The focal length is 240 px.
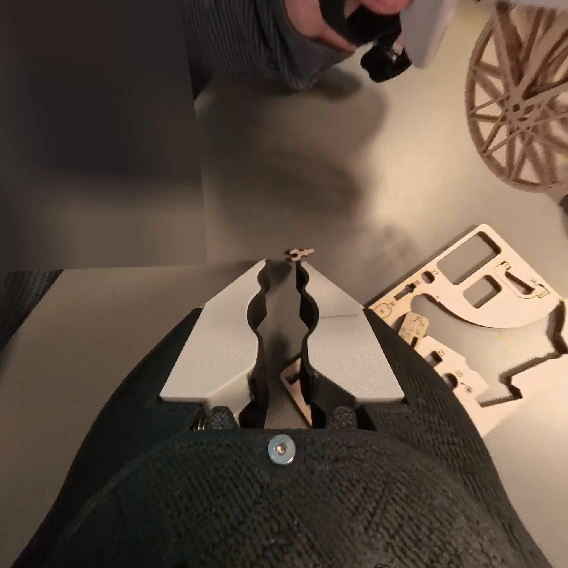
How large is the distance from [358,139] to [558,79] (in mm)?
115

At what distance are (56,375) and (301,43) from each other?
0.26 meters

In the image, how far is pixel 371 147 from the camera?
0.18 m

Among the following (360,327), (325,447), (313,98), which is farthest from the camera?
(313,98)

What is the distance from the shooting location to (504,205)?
0.16m

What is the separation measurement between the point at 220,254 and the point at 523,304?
0.633 feet

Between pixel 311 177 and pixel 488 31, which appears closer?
pixel 488 31

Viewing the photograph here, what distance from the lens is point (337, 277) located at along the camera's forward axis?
0.16m

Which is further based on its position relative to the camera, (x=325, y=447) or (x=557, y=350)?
(x=557, y=350)

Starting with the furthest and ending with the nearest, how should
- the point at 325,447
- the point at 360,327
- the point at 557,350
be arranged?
the point at 557,350, the point at 360,327, the point at 325,447

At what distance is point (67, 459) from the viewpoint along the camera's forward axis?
0.472 ft

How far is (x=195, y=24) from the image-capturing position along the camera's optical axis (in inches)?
6.36

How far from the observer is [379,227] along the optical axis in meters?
0.16

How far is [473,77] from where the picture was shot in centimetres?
10.1

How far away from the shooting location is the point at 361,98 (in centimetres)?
18.5

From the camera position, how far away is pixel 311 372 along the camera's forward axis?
0.07 metres

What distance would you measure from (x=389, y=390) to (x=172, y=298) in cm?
14.3

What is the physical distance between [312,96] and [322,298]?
0.582ft

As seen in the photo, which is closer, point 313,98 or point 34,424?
point 34,424

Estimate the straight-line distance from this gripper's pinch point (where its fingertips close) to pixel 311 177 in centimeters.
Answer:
7.1

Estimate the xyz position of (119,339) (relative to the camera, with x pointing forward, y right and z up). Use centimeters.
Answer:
(15.7, -10.9, -3.7)

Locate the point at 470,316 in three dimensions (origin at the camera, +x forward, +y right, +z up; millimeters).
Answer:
(144, 113, -20)

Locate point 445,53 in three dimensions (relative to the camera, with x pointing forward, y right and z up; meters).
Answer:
(0.189, 0.128, 0.183)

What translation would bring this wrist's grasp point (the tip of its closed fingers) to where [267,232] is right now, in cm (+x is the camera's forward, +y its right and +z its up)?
(1.4, -1.1, 2.3)

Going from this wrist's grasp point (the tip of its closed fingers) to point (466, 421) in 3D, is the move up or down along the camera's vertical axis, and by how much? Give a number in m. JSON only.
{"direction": "down", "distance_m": 0.047}

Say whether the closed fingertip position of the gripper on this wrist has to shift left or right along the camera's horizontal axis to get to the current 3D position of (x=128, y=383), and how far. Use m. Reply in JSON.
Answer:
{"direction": "left", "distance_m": 0.044}

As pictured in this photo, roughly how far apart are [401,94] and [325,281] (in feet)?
0.58
